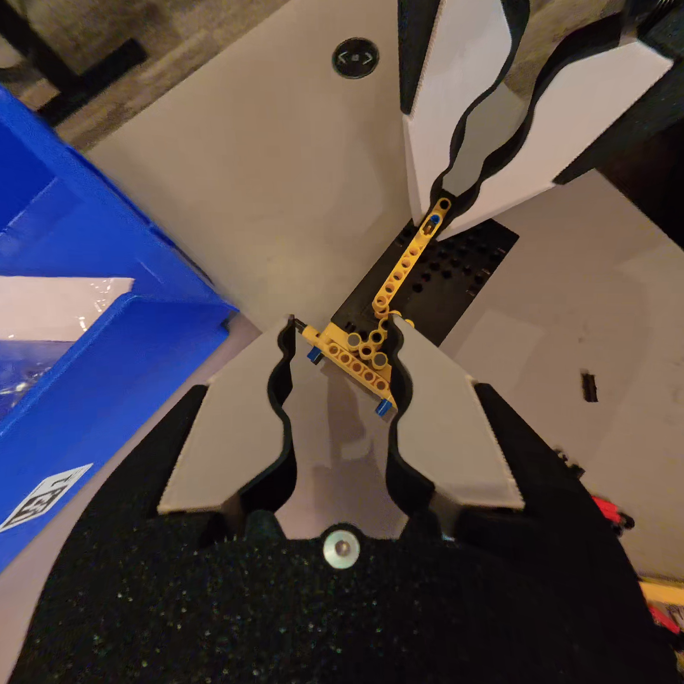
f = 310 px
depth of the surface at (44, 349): 8 in
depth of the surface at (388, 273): 7 in
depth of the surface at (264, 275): 8 in
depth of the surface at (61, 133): 45 in
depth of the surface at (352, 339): 7 in
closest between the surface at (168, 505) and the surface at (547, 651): the surface at (547, 651)
